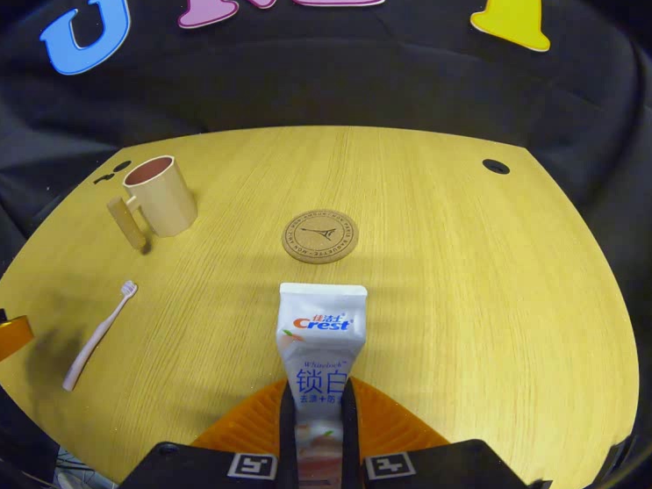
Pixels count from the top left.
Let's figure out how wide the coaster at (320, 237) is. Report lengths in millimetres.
Something like 92 mm.
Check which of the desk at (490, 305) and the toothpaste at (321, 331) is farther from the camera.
The desk is further.
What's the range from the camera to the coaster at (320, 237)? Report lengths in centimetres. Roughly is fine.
It's roughly 35 cm from the lens.
